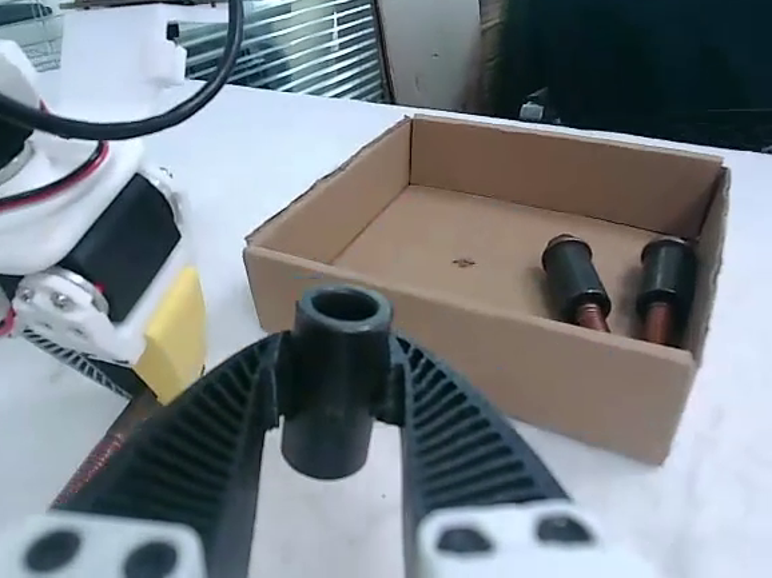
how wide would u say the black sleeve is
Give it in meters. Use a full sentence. Side to side, the width of the black sleeve is about 0.021 meters.
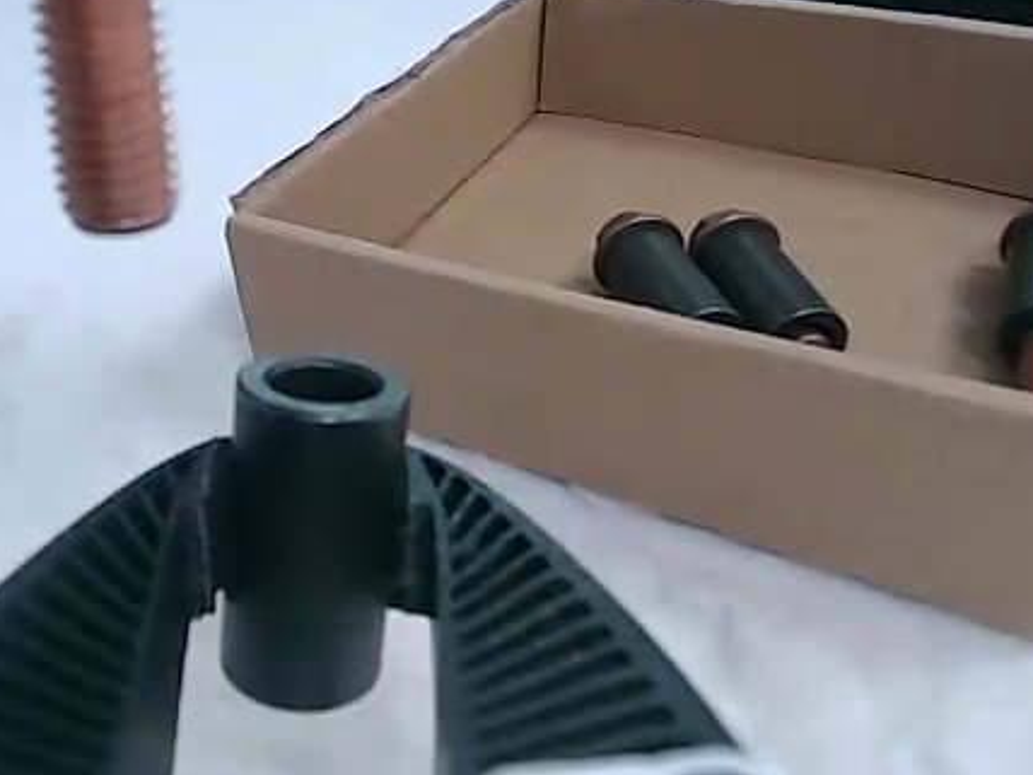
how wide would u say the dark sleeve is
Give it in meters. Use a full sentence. Side to side, the width of the dark sleeve is about 0.025 meters.
